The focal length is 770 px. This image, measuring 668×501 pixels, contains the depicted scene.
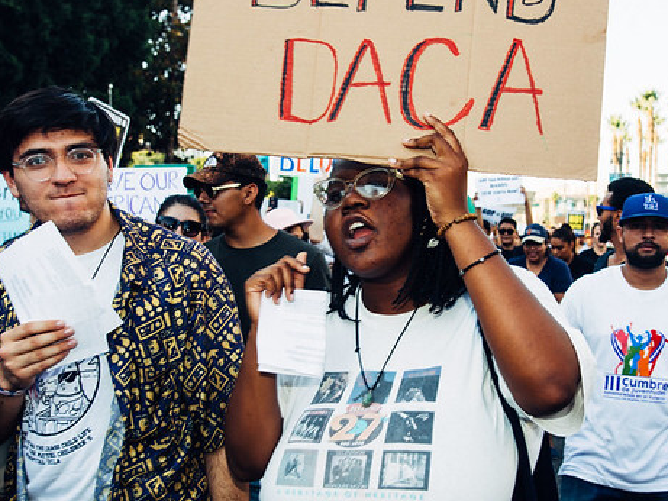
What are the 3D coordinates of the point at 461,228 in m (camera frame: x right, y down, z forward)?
(0.28, -0.05, 1.68)

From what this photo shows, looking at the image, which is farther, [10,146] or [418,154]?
[10,146]

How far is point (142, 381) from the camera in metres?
2.15

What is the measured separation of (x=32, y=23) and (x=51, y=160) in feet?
70.5

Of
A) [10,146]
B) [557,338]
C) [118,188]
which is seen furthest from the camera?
[118,188]

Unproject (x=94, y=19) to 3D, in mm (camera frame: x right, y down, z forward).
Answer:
(-6787, -6586, 22856)

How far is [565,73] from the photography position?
179 centimetres

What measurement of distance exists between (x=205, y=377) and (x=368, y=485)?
0.75 metres

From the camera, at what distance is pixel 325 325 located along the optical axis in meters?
1.93

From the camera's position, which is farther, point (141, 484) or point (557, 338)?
point (141, 484)

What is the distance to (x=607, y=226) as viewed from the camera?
736cm

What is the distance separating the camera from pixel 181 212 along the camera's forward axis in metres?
6.02

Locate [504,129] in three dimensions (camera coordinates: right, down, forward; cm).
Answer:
(40, -28, 181)

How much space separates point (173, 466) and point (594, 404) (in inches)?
88.8

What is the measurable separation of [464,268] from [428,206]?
234mm

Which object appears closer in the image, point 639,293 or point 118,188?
point 639,293

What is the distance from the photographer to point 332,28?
1909 mm

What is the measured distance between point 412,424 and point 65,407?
3.42 feet

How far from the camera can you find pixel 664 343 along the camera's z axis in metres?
3.59

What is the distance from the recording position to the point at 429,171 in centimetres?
173

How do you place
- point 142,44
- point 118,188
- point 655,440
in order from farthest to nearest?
point 142,44, point 118,188, point 655,440

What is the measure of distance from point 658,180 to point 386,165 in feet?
75.1

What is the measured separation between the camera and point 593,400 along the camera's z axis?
367 centimetres
